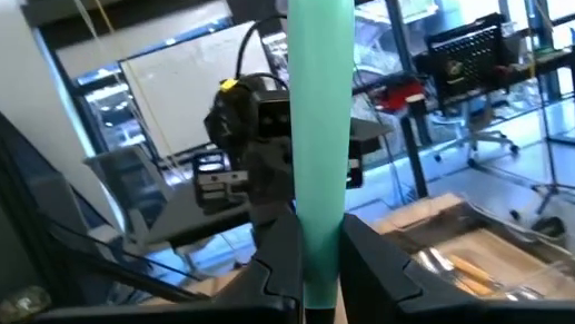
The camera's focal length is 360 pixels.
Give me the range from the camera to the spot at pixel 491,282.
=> Looks like 50.4 cm.
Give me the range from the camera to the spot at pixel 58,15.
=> Looks like 308.9 cm.
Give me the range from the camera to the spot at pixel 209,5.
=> Looks like 326.1 cm.
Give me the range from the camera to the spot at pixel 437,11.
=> Looks like 354.3 cm.
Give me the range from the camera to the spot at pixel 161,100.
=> Looks like 320.4 cm.
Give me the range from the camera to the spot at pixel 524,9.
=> Looks like 344.2 cm.
